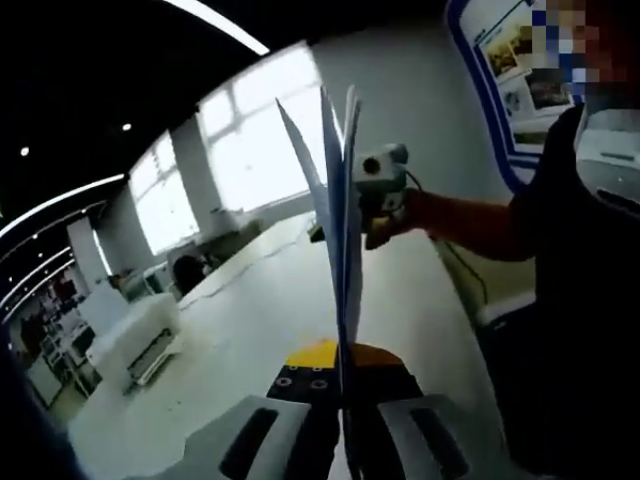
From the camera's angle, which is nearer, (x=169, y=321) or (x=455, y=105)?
(x=169, y=321)

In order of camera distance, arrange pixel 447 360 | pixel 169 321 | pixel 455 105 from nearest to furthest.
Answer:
pixel 447 360 < pixel 169 321 < pixel 455 105

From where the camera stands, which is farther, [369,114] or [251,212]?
[251,212]

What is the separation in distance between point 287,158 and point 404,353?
7.840ft

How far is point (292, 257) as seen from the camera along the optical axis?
1.02m

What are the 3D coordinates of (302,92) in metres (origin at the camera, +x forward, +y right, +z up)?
(2.088, -0.217, 1.605)

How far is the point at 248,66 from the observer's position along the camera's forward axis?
208.8 cm

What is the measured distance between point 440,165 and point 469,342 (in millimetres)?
2186

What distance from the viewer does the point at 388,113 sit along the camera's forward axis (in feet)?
6.41

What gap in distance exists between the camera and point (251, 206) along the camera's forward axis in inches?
106.57

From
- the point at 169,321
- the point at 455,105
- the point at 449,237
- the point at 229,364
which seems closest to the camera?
the point at 449,237

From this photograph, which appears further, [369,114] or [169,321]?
[369,114]

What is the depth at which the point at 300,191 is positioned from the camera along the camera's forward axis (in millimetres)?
2474

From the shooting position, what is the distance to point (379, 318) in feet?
1.44

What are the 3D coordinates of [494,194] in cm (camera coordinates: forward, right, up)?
(189.3, 189.0, 50.6)

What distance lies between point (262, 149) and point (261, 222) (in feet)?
2.92

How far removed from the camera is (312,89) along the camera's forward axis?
205.2 cm

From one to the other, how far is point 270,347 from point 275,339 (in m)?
0.03

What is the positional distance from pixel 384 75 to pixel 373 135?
693mm

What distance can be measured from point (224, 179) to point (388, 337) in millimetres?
2837

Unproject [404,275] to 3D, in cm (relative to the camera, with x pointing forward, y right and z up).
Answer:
(55.2, 21.7, -9.2)

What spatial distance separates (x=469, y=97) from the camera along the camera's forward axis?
63.39 inches

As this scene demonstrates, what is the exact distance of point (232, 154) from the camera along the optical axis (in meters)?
2.53
